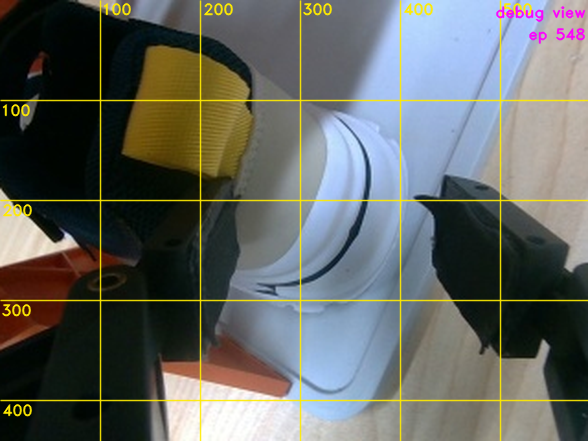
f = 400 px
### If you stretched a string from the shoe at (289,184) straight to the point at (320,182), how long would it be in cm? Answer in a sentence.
The distance of the shoe at (289,184) from the point at (320,182) is about 1.1 centimeters.

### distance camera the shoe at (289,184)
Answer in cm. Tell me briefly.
The shoe at (289,184) is at a depth of 11.7 centimeters.

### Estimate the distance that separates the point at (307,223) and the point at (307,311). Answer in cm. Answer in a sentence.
The real-world distance between the point at (307,223) and the point at (307,311) is approximately 5.4 centimeters.

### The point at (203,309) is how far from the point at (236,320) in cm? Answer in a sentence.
From the point at (236,320) to the point at (203,309) it is 11.2 centimeters.

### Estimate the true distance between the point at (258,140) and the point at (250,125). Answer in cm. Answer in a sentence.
Going straight from the point at (258,140) to the point at (250,125) covers 0.5 centimeters.

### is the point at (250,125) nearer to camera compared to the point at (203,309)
no

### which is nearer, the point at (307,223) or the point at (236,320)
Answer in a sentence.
Of the point at (307,223) and the point at (236,320), the one in front from the camera's view is the point at (307,223).

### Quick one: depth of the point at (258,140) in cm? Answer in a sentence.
Looking through the camera, the point at (258,140) is about 10.8 centimeters away.

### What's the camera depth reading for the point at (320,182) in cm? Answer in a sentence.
From the lens, the point at (320,182) is about 12.3 centimeters away.

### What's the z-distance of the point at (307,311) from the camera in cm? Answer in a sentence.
Along the camera's viewing axis, the point at (307,311) is 16.4 centimeters out.

